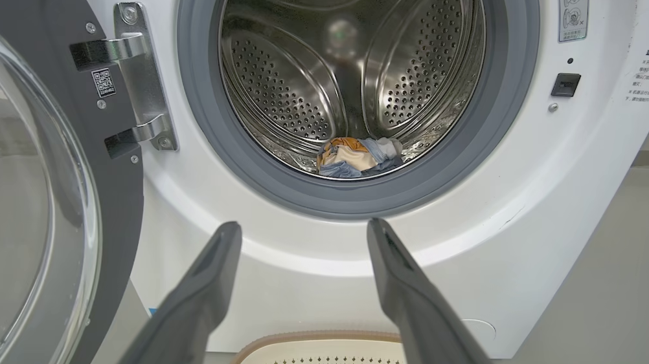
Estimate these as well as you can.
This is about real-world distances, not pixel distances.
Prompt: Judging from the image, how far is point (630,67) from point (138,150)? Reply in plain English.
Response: The distance is about 0.437 meters.

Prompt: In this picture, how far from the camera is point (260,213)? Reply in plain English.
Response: Roughly 0.376 meters.

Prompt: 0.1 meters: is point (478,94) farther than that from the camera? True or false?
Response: True.

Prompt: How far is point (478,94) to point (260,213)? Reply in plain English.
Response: Estimated: 0.269 meters.

